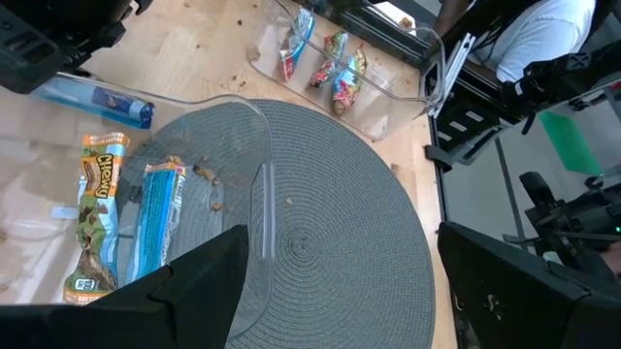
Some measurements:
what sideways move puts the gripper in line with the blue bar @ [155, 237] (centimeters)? left: 13.6
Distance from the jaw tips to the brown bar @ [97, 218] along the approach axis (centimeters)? 10.5
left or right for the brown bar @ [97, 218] left
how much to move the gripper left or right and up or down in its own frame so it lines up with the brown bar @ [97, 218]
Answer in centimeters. left: 16.7 / down: 4.9
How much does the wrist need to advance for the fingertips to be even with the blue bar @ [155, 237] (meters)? 0.120
